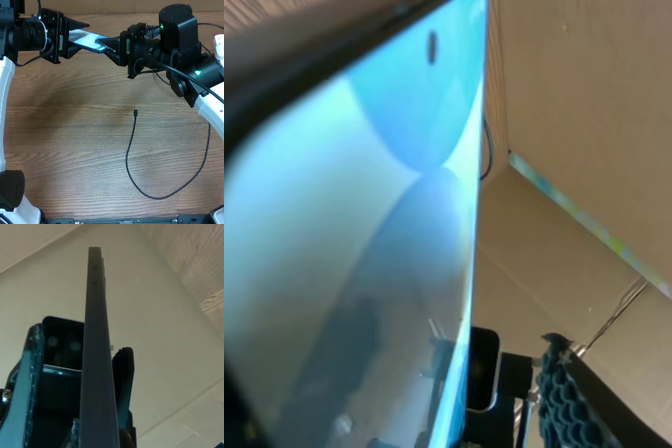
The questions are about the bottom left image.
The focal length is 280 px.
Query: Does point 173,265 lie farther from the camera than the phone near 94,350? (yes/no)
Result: yes
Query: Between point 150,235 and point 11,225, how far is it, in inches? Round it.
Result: roughly 16 inches
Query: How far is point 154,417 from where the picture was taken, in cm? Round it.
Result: Approximately 82 centimeters.
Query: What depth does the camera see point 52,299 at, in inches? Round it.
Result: 33 inches or so.
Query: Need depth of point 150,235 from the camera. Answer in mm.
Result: It's roughly 836 millimeters from the lens.
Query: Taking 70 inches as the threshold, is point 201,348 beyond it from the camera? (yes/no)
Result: no
